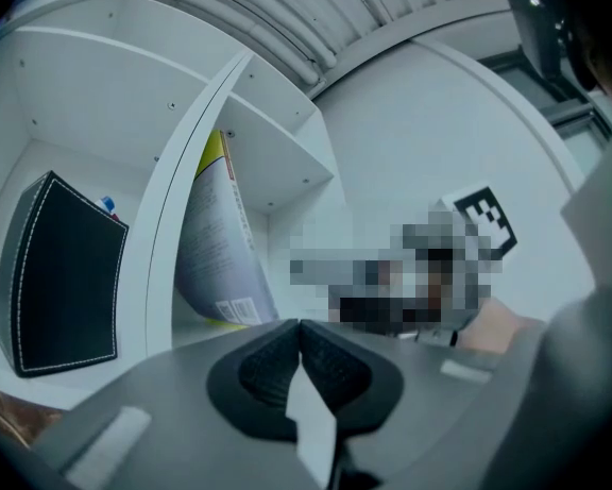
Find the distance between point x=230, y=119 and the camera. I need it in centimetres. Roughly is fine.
approximately 19 cm
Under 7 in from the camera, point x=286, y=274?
no
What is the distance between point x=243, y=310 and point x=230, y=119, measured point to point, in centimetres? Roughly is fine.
approximately 27 cm
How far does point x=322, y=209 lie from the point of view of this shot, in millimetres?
approximately 355 mm
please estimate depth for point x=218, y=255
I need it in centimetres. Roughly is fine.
approximately 17 cm
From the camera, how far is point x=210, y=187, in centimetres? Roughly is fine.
approximately 17 cm
